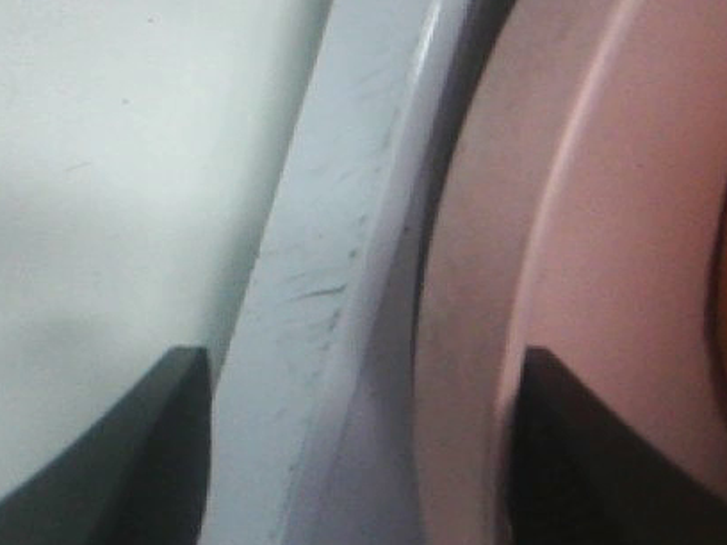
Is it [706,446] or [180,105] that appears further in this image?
[706,446]

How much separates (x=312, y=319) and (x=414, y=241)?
0.069 ft

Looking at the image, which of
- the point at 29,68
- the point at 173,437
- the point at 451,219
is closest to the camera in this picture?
the point at 173,437

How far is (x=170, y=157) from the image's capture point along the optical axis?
172 mm

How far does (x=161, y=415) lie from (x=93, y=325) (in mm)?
82

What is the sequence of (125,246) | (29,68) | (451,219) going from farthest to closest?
(125,246)
(29,68)
(451,219)

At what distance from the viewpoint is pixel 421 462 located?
135 millimetres

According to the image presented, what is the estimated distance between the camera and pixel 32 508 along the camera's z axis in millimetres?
80

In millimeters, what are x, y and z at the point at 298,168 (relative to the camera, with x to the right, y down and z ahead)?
(-12, -19, 158)

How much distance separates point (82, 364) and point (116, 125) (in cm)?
4.6

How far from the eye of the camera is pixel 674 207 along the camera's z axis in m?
0.18

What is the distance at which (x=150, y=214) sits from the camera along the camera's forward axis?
17.3cm

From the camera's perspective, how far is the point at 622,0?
10.5cm

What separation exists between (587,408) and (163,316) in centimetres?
10.3

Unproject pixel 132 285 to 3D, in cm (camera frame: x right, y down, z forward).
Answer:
(-4.5, 0.2, 17.5)

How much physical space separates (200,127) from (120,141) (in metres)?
0.02

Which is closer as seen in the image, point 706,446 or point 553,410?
point 553,410

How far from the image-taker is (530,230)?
0.356 feet

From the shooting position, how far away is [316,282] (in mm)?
149

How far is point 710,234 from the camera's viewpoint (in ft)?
0.62

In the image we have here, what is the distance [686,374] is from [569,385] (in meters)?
0.10

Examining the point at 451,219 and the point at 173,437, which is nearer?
the point at 173,437

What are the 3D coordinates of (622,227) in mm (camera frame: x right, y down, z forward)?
(50, -9, 171)
